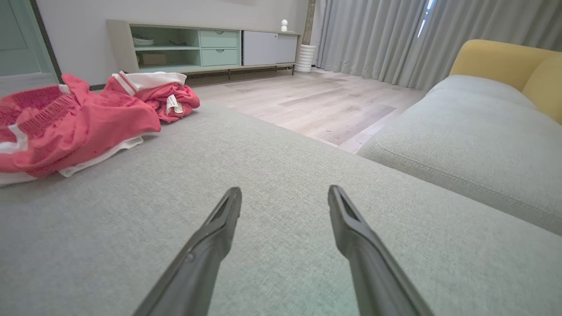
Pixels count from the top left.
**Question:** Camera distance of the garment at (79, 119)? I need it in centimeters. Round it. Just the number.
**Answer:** 25

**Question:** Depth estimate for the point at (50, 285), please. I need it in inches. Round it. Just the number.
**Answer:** 6

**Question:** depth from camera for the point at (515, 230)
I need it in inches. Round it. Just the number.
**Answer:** 9

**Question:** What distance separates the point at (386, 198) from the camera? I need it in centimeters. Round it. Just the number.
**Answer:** 24

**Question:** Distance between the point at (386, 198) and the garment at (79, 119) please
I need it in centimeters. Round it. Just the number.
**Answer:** 37

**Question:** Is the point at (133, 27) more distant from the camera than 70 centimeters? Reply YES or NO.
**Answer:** YES

